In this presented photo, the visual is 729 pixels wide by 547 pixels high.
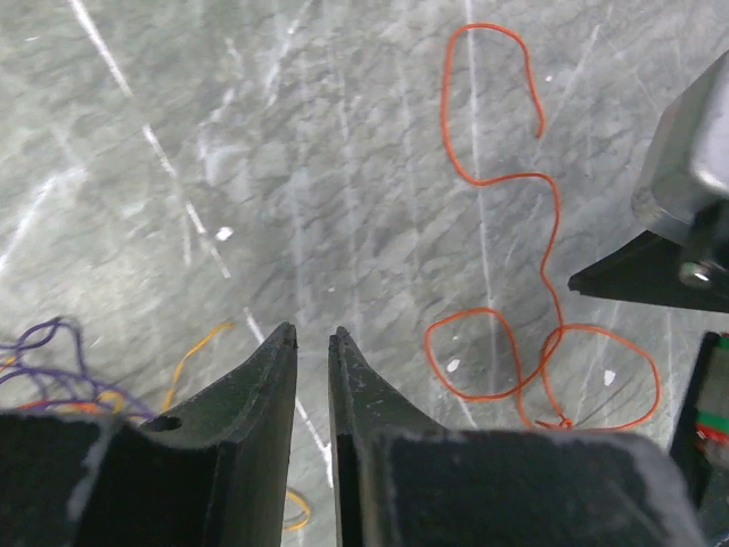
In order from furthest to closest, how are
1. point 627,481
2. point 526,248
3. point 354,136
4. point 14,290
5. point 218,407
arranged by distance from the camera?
point 526,248 > point 354,136 > point 14,290 > point 218,407 > point 627,481

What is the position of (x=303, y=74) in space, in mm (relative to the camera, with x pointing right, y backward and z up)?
(-31, -244, 99)

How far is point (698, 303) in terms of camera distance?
9.14 inches

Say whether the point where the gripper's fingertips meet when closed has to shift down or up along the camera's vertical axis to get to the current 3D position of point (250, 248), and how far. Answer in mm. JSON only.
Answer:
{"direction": "up", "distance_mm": 30}

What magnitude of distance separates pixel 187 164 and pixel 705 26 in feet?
1.072

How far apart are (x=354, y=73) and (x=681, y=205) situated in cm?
18.3

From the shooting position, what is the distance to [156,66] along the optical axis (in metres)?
0.223

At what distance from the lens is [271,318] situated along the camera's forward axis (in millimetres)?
245

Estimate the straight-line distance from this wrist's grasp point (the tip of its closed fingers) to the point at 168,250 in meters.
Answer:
0.115

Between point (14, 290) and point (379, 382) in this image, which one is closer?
point (379, 382)

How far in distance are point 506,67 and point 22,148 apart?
0.248 m

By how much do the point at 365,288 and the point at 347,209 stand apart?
0.139 ft

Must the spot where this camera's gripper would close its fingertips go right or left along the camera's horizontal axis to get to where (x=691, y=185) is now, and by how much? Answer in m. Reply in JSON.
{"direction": "right", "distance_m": 0.083}

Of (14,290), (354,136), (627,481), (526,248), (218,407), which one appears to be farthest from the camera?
(526,248)

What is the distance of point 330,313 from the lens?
0.254 metres

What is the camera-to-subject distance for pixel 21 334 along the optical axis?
0.688 feet

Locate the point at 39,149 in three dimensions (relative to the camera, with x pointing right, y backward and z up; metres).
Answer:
(-0.145, -0.209, 0.055)

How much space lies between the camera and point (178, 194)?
0.749ft

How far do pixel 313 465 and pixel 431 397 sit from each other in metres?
0.073

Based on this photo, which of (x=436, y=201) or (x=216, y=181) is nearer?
(x=216, y=181)

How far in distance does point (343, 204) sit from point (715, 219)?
0.172 m

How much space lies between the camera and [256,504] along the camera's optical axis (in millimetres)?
76

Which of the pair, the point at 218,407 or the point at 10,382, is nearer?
the point at 218,407

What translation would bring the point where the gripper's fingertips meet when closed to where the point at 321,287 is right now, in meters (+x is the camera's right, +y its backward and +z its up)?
(-0.007, -0.103, 0.011)

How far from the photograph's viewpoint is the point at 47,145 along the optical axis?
21.0 cm

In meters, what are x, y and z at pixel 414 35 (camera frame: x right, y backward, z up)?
(0.026, -0.261, 0.125)

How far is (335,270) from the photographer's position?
9.98 inches
